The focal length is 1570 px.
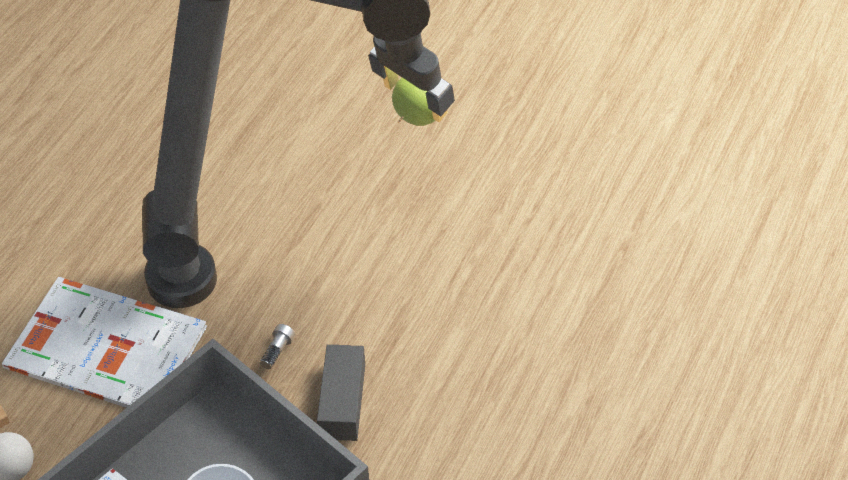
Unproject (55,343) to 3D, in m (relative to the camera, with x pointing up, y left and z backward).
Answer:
(-0.148, 0.526, -2.238)

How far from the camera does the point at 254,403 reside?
216.8 centimetres

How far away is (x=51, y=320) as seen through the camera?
2.264 m

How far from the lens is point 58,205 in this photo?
7.928 ft

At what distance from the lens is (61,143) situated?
8.197 ft

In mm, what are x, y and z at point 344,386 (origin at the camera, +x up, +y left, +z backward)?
(-200, 108, -2140)

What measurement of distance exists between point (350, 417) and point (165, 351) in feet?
0.997

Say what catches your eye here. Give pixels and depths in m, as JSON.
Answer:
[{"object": "book", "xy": [102, 343], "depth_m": 2.237}]

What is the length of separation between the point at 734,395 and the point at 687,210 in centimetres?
33.7

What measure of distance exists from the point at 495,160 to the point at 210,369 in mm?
581

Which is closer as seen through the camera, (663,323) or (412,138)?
(663,323)

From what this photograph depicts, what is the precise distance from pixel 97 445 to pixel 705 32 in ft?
4.044

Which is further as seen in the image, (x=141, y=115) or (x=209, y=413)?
(x=141, y=115)

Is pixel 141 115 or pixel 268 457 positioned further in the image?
pixel 141 115

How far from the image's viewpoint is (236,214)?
94.45 inches

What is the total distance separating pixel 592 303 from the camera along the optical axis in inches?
89.81

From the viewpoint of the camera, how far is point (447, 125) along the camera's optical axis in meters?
2.509

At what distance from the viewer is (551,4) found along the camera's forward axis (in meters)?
2.683
